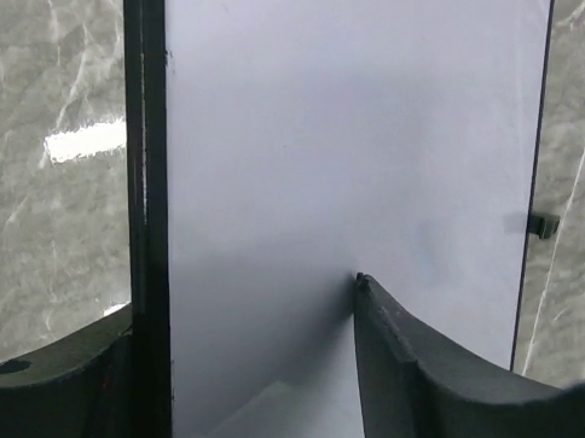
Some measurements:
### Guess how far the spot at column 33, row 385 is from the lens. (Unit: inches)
2.4

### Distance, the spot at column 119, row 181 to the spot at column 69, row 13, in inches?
4.3

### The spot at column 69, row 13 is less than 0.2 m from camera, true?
no

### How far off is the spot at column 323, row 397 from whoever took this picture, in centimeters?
15.2

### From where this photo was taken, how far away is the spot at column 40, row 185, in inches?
12.4

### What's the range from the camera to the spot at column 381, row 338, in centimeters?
9.8

